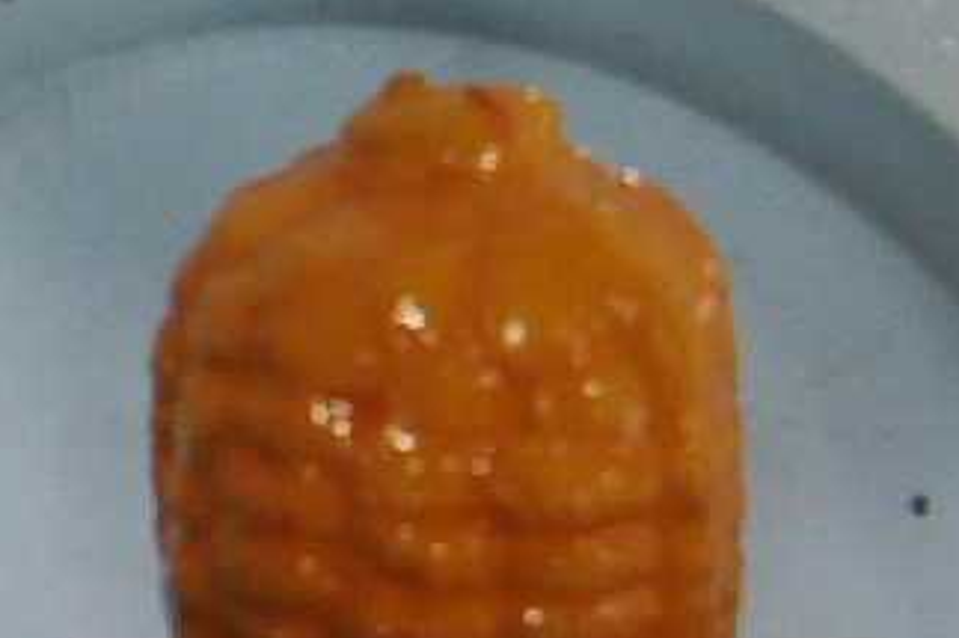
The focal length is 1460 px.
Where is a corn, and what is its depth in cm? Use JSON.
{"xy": [443, 422], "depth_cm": 8.7}
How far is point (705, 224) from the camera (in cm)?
16.6
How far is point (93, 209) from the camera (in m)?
0.177
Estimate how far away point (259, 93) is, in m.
0.172
